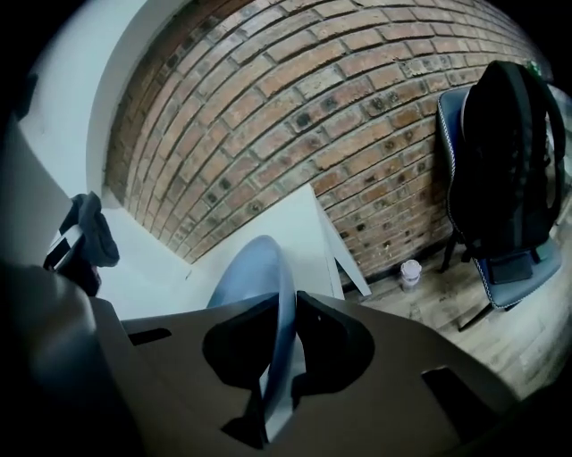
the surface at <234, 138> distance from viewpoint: 30.5 cm
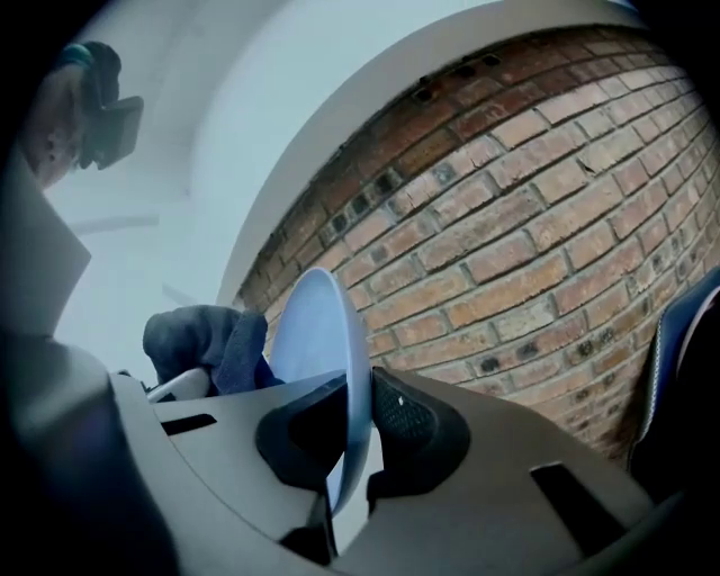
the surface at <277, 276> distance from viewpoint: 55.9 cm
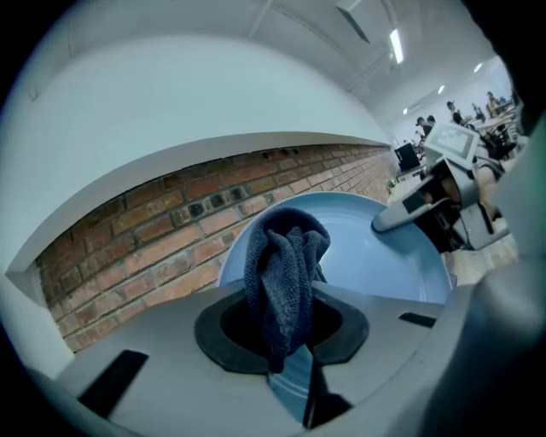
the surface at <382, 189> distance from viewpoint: 112.8 cm
